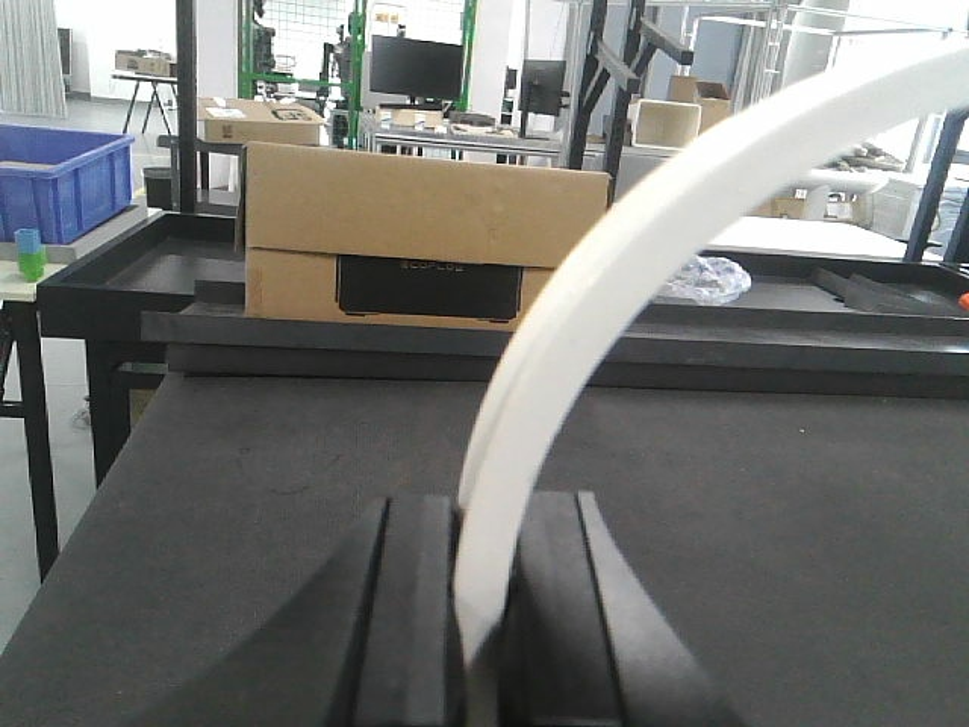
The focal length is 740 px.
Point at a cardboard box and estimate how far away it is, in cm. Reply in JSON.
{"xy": [358, 235], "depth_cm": 94.3}
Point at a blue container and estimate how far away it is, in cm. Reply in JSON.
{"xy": [62, 197], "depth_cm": 143.3}
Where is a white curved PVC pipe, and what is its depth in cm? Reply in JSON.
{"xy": [785, 135], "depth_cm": 8.1}
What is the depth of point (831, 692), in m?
0.55
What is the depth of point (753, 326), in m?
1.27
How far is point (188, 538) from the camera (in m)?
0.64
